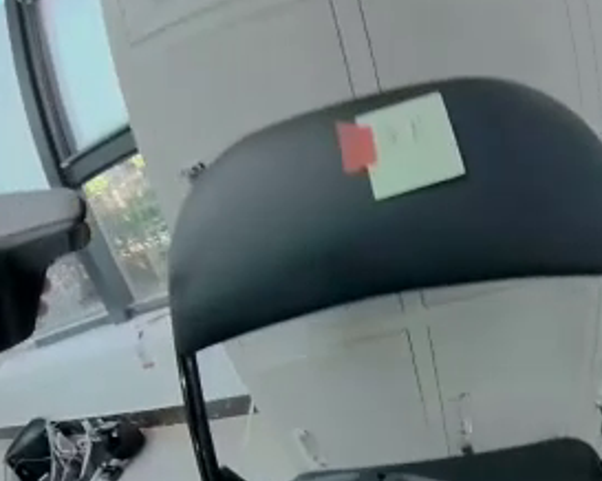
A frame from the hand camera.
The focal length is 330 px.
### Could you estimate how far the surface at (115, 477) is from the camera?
972 mm

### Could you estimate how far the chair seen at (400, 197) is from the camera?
262 mm

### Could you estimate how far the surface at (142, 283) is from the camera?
1464 mm

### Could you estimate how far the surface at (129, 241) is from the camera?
1415 mm

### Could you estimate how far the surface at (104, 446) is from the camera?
1052 mm

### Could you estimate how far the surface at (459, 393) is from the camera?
464 mm

